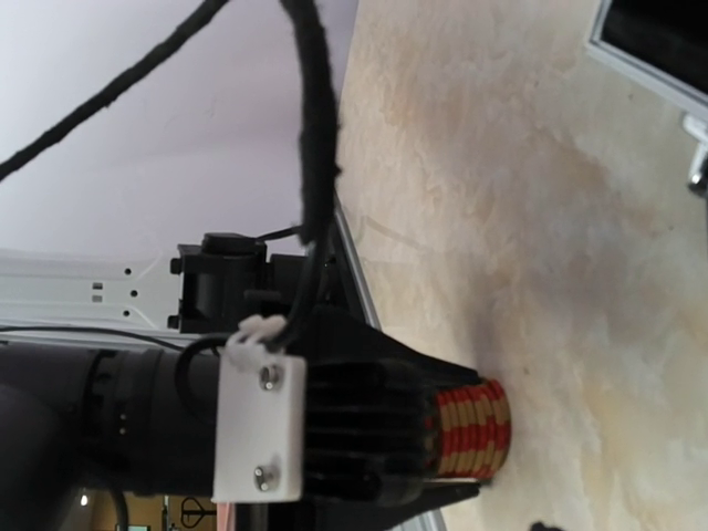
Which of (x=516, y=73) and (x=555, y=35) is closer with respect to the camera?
(x=555, y=35)

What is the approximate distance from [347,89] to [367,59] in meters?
0.08

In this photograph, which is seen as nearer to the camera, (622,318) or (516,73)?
(622,318)

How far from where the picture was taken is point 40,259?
1.363ft

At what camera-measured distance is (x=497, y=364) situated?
0.23m

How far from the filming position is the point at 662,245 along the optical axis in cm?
14.4

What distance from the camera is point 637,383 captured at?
0.15m

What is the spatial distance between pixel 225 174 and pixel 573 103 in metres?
0.56

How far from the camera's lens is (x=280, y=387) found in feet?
0.45

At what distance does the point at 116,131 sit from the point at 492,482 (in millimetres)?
577

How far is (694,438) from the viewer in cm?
12.6

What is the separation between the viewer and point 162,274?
44.6 centimetres

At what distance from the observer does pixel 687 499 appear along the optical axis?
0.12 metres

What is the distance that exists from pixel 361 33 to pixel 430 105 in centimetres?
24.1

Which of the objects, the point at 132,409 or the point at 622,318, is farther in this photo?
the point at 132,409

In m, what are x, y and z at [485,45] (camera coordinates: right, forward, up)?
(0.067, 0.261, 0.107)

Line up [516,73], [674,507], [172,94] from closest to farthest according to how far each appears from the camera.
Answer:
[674,507]
[516,73]
[172,94]

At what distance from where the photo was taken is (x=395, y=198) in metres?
0.39

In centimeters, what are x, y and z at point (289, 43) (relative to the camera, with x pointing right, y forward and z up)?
(-6.5, 59.0, 24.2)

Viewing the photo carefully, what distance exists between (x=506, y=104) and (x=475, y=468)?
6.10 inches

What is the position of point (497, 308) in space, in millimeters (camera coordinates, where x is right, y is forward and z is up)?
(64, 236, -18)

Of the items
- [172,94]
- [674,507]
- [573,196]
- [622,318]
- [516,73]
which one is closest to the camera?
[674,507]

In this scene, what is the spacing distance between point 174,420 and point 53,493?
52mm
